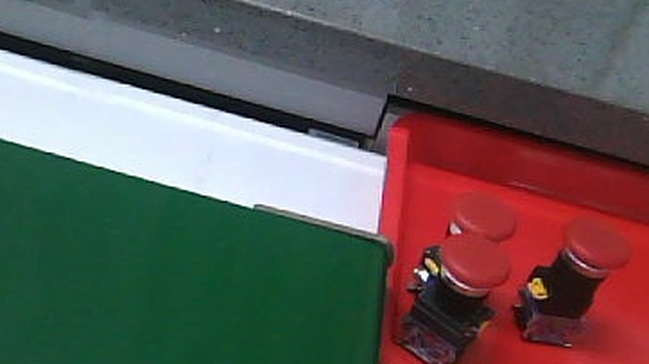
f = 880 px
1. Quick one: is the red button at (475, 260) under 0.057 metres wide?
yes
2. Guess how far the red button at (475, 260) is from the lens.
0.463 metres
